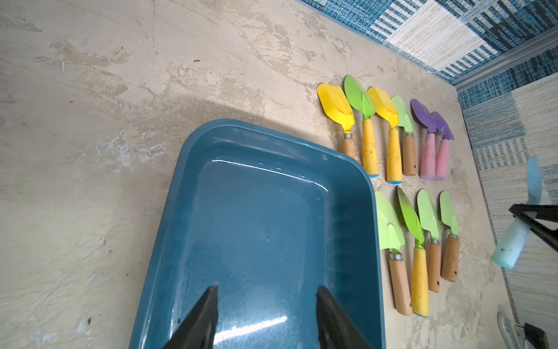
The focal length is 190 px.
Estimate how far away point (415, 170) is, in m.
0.389
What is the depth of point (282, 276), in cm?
25.2
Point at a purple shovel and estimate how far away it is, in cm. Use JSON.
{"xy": [442, 156], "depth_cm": 45.6}
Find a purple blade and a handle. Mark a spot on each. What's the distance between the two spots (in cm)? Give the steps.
Purple blade: pixel (421, 112), depth ≈ 46.5 cm
Handle: pixel (369, 140), depth ≈ 34.7 cm
Gap across the image ≈ 20.2 cm
Depth gap = 46.5 − 34.7 = 11.8 cm
Distance = √(gap across the image² + depth gap²) = √(20.2² + 11.8²) = 23.4 cm
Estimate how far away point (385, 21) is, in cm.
46.6
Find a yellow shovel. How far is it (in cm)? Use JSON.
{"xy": [336, 106], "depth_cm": 32.7}
